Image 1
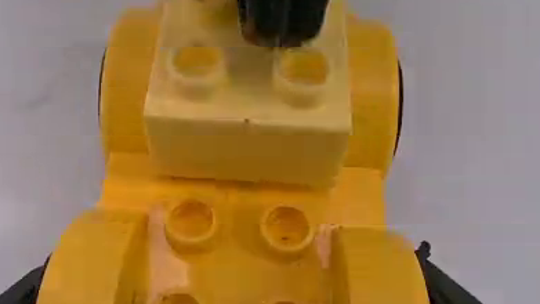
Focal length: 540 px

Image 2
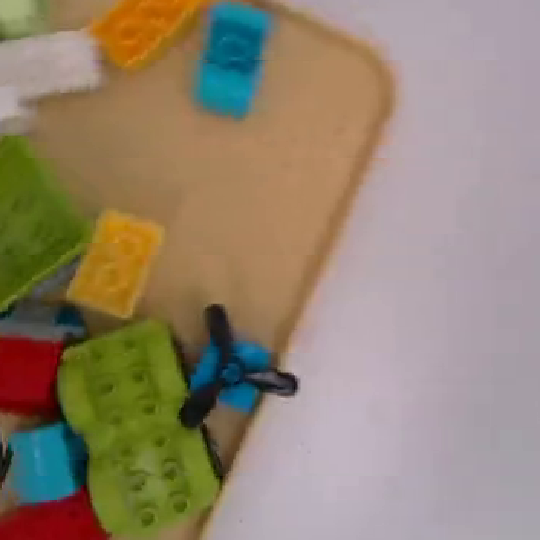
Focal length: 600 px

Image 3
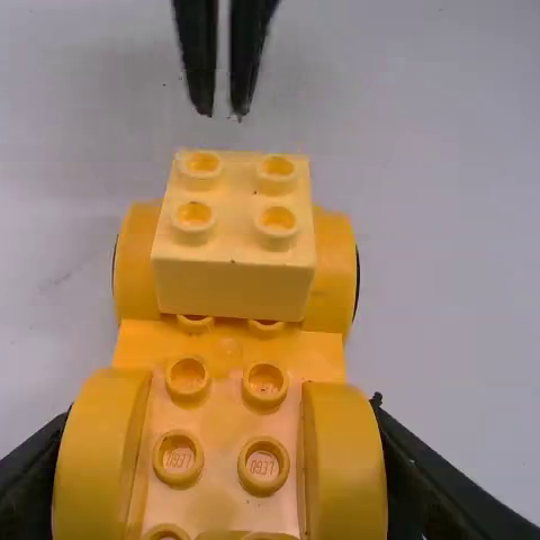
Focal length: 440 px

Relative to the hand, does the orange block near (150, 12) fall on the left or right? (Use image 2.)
Left

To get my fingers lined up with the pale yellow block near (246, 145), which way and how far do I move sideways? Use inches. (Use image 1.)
0.1 inches to the right

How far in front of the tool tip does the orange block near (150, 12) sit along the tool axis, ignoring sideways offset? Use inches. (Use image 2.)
10.6 inches

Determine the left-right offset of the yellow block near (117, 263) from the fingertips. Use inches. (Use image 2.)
3.4 inches to the left

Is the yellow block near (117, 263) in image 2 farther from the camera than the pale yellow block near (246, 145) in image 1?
Yep

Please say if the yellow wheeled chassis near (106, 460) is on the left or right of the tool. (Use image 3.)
Left

